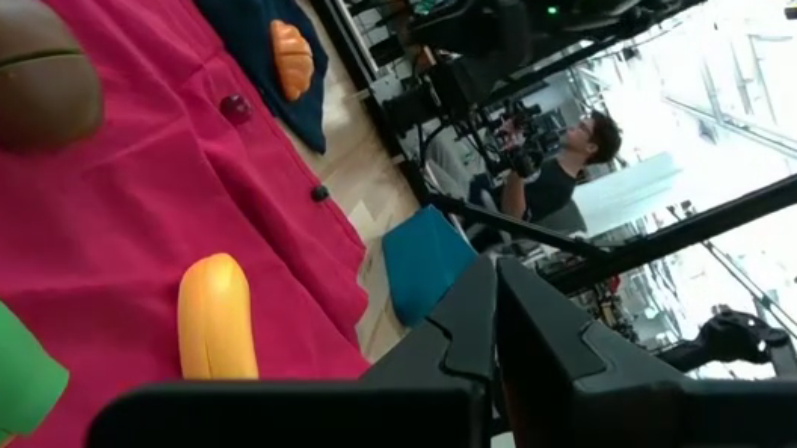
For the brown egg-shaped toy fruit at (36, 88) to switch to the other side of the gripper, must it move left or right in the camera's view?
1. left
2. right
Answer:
2.
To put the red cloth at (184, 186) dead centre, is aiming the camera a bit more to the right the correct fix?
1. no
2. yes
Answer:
1.
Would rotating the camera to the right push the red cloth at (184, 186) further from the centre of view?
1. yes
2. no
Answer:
1.
